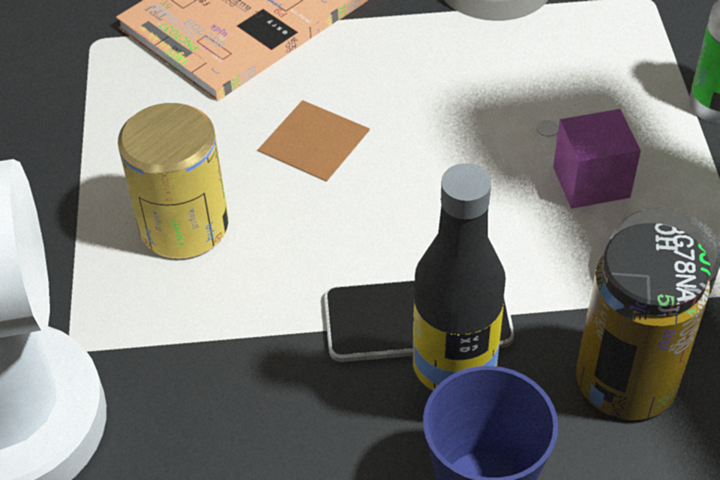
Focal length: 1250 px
The surface at (301, 343) has a depth from the camera of 954 millimeters.
As far as I can tell, the jar at (642, 320) is 808 millimeters from the camera.
Looking through the camera, the surface at (440, 325) is about 813 millimeters away.
The depth at the coin at (547, 128) is 1089 millimeters.
